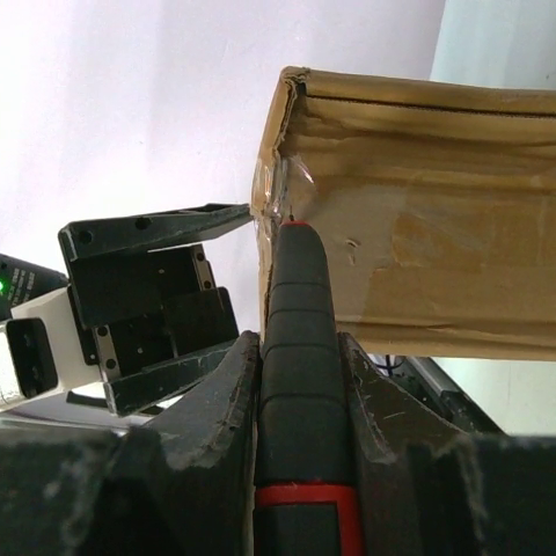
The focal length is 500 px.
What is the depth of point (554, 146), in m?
0.209
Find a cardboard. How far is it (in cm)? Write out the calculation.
Pixel: (507, 207)
Edges: (489, 357), (502, 91)
Size in pixels = √((502 - 489)² + (357 - 91)²) = 266 px
Physical size ≈ 11.8 cm
Distance = focal length × physical size / size in pixels = 500 × 11.8 / 266 = 22.2 cm
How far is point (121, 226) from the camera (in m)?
0.293
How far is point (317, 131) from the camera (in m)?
0.213
